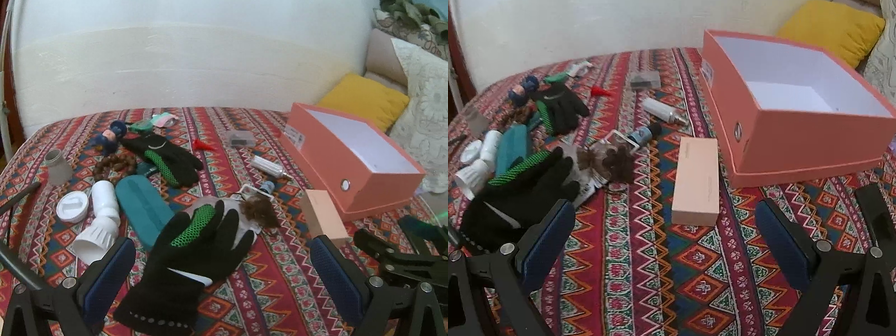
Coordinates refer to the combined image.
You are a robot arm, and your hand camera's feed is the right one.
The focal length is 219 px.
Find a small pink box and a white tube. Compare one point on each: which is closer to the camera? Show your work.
Small pink box: at (698, 179), depth ≈ 26.1 cm
White tube: at (663, 111), depth ≈ 40.3 cm
Comparison: 26.1 < 40.3
Answer: small pink box
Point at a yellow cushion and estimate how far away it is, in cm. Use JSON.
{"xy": [833, 29], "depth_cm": 50.8}
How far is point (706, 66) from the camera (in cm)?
45.1
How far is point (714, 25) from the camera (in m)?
0.724
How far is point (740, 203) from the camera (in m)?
0.271
